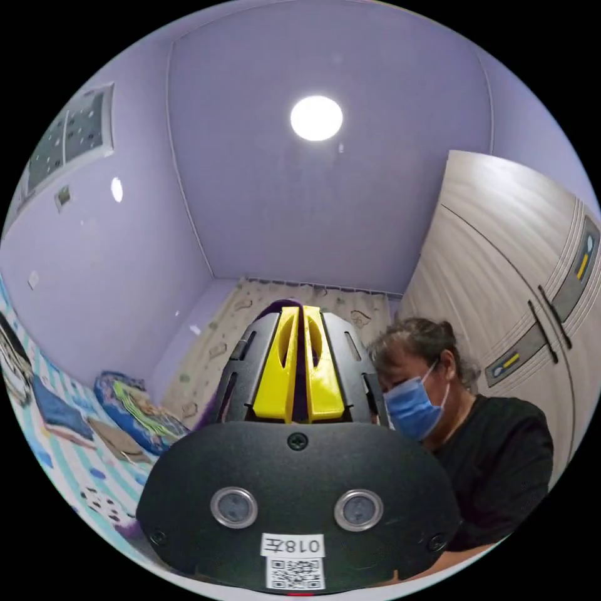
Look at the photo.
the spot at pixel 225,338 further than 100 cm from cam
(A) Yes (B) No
(A)

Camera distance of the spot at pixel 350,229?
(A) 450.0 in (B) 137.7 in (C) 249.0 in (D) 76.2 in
(D)

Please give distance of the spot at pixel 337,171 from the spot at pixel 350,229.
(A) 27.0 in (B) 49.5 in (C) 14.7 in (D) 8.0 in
(A)

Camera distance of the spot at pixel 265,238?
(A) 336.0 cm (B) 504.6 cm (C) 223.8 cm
(C)

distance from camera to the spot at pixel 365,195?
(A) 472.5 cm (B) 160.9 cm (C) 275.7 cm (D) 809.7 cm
(B)

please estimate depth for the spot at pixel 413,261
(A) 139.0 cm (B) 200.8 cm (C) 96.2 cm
(B)

